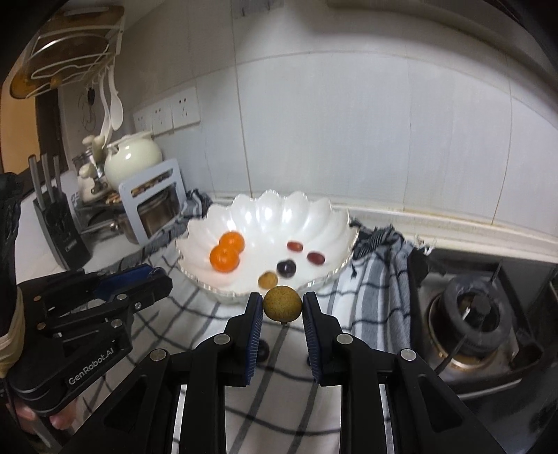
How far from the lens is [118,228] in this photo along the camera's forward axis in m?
0.55

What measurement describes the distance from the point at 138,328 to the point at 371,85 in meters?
0.55

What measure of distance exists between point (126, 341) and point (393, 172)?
1.479 feet

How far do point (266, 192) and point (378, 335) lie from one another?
1.125 ft

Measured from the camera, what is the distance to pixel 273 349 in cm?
23.0

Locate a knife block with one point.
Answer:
(56,220)

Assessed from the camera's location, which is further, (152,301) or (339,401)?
(339,401)

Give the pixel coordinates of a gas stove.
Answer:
[481, 314]

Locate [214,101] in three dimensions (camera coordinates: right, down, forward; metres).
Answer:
(-0.149, -0.303, 0.383)

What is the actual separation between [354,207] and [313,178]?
10.6 centimetres

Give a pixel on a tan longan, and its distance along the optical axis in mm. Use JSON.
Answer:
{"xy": [281, 302], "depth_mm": 116}

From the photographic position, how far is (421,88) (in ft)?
0.83

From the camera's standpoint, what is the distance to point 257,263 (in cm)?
35.5

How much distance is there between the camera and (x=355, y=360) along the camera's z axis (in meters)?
0.06

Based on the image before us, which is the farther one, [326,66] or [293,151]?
[293,151]

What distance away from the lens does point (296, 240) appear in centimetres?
40.2

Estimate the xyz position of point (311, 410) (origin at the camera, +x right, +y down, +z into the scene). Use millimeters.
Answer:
(29, 169, 162)

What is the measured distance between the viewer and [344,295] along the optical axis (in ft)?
0.95

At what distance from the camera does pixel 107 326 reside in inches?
2.95

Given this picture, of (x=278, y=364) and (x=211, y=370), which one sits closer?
(x=211, y=370)

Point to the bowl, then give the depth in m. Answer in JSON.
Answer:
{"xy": [335, 224], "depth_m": 0.370}
